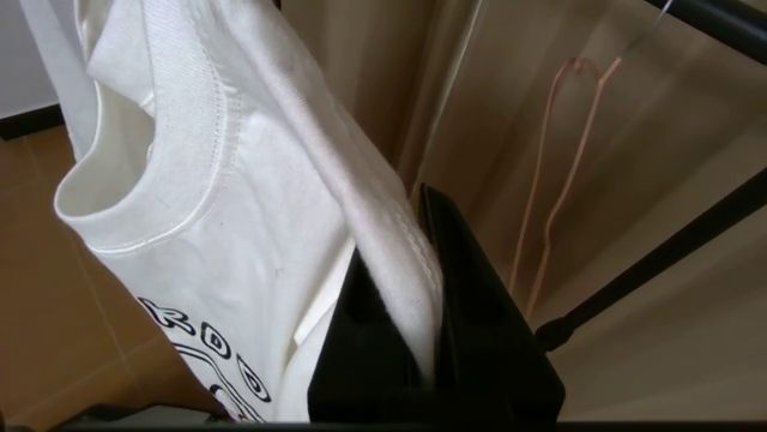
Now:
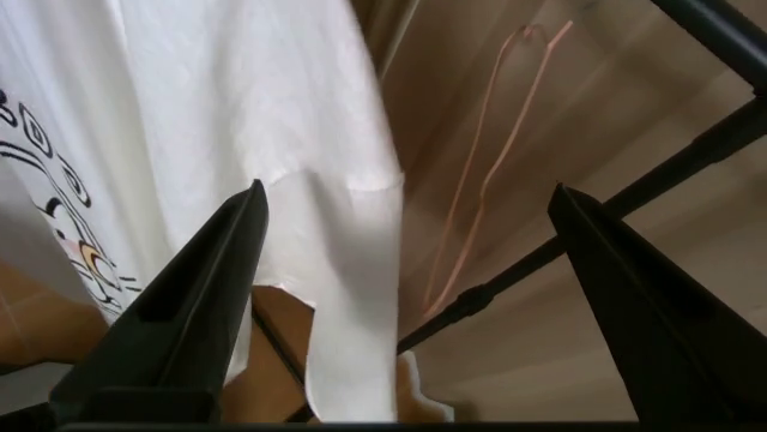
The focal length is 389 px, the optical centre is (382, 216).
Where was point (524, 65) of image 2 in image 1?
[577, 95]
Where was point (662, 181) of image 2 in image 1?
[745, 202]
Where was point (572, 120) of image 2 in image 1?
[636, 143]
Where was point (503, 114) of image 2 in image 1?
[562, 145]
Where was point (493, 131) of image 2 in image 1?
[553, 162]
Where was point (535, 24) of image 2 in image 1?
[583, 56]
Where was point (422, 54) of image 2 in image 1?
[473, 97]
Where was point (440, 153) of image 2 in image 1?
[501, 188]
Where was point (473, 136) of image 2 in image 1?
[533, 168]
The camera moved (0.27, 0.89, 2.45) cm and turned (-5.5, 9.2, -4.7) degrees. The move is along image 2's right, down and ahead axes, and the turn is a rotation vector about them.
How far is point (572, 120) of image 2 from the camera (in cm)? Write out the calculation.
Same point in image 1: (636, 143)
Lens distortion: small
Without the rotation = (636, 143) rotated by (5.5, -9.2, 4.7) degrees = (565, 129)
Parallax in y = 129 − 120 = 9 px, too small to triangulate
Estimated depth ≈ 58.0 cm
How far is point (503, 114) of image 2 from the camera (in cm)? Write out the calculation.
Same point in image 1: (562, 145)
Lens distortion: small
Without the rotation = (562, 145) rotated by (5.5, -9.2, 4.7) degrees = (500, 123)
Parallax in y = 123 − 114 = 9 px, too small to triangulate
Estimated depth ≈ 65.2 cm
